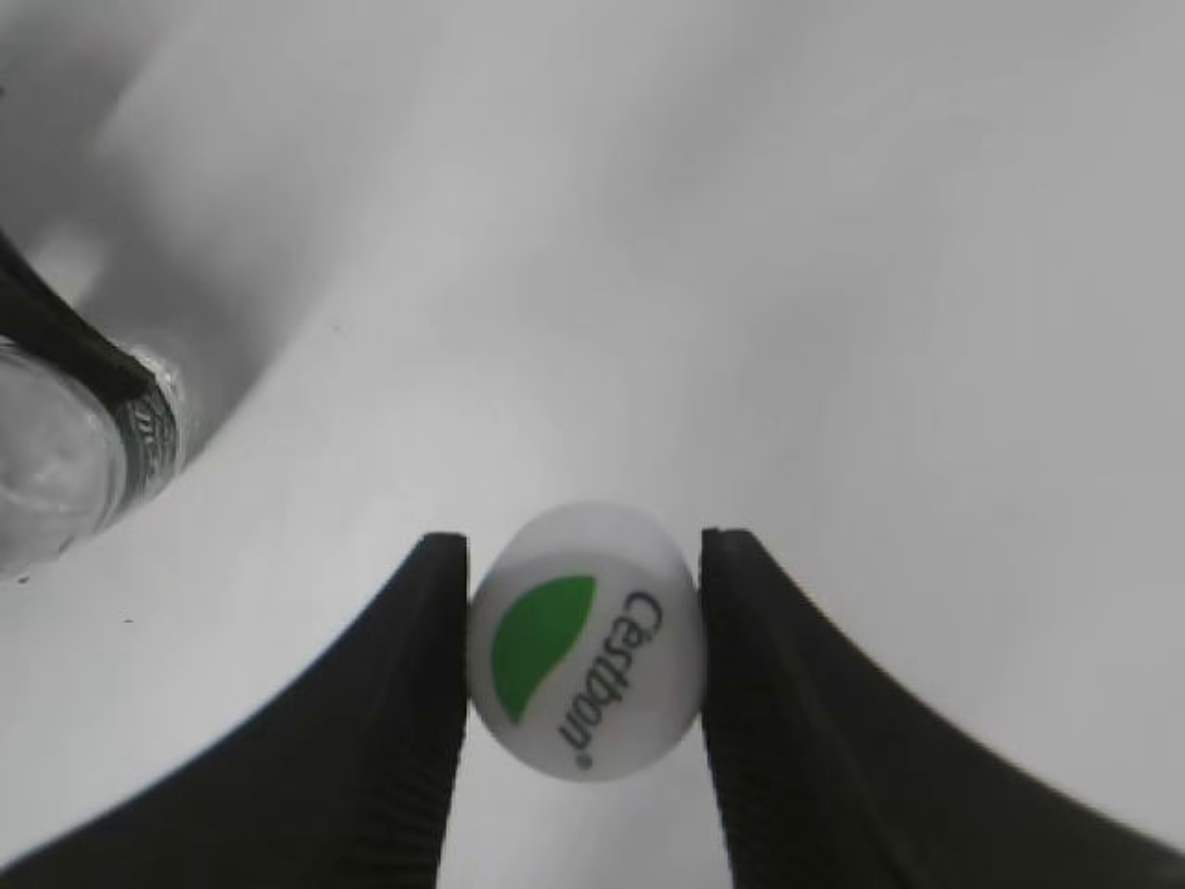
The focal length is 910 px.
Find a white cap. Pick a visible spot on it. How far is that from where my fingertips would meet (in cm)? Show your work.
Where the fingertips would meet: pixel (587, 601), depth ≈ 12.1 cm
White cap: pixel (584, 665), depth ≈ 10.6 cm
Forward = object depth − fingertip depth = 10.6 − 12.1 = -1.5 cm
Right of the fingertips ≈ 0.0 cm
Down from the fingertips ≈ 0.4 cm
Distance = √(forward² + right² + down²) = √((-1.5)² + 0.0² + 0.4²) = 1.6 cm
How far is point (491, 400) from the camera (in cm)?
32.0
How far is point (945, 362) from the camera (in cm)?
33.0
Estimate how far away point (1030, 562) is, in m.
0.339
